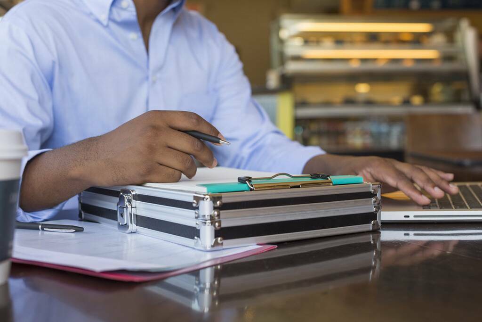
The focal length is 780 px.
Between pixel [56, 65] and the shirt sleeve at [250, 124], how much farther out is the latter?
~28.6 centimetres
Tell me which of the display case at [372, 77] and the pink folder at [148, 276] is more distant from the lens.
the display case
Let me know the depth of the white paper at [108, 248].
~84.6 centimetres
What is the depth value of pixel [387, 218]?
~103.5 centimetres
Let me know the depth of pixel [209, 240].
~83.3 centimetres
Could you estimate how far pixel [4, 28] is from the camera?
~120.1 centimetres
